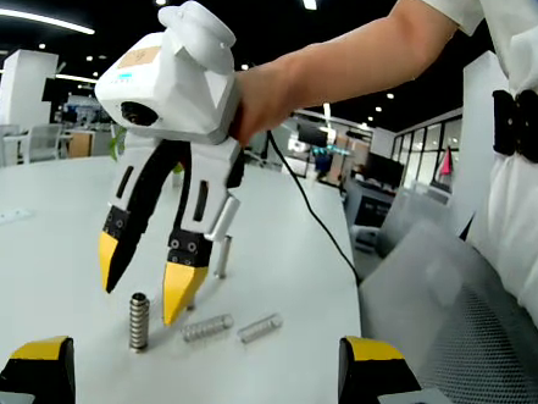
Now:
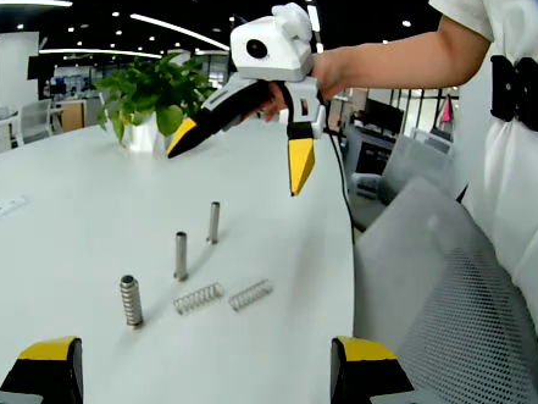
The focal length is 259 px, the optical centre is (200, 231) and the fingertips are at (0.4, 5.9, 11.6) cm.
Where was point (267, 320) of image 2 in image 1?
[275, 352]
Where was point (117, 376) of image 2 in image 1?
[117, 398]
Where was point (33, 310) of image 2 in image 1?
[28, 319]
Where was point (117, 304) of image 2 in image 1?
[124, 322]
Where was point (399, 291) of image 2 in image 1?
[405, 326]
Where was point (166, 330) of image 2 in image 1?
[171, 357]
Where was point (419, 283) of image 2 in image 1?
[425, 318]
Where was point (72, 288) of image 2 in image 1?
[72, 304]
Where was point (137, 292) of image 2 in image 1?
[147, 312]
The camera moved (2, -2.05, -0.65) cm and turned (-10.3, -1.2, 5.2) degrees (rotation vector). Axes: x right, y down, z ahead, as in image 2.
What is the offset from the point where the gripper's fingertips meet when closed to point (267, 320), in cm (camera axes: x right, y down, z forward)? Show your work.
Same point in image 1: (275, 352)
Lens distortion: too large to triangulate
Depth by eye: about 24.5 cm
Right of the camera: about 6.8 cm
Down from the camera: about 9.0 cm
Offset = (right, down, depth) - fingertips = (6.8, 9.0, 24.5) - (0.4, 5.9, 11.6) = (6.4, 3.1, 12.9) cm
Between the fingers? no
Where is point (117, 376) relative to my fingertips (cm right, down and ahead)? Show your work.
Same point in image 1: (117, 398)
Lens distortion: too large to triangulate
Depth by eye: about 18.1 cm
Right of the camera: about -6.8 cm
Down from the camera: about 12.0 cm
Offset = (right, down, depth) - fingertips = (-6.8, 12.0, 18.1) - (0.4, 5.9, 11.6) = (-7.2, 6.1, 6.5) cm
Between the fingers? no
